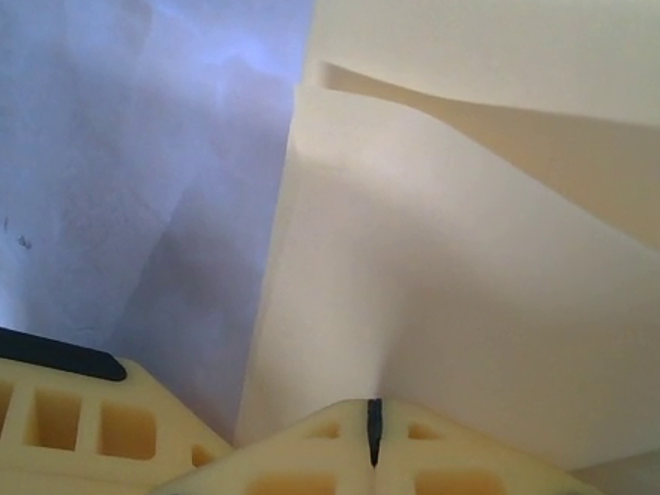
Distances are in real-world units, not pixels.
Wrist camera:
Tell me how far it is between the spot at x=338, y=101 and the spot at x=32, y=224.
101 mm
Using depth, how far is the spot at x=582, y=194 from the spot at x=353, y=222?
36 mm
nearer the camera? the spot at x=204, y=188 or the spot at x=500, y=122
the spot at x=500, y=122
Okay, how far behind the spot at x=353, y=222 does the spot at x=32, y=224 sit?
61 mm
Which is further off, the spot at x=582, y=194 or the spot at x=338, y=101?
the spot at x=338, y=101
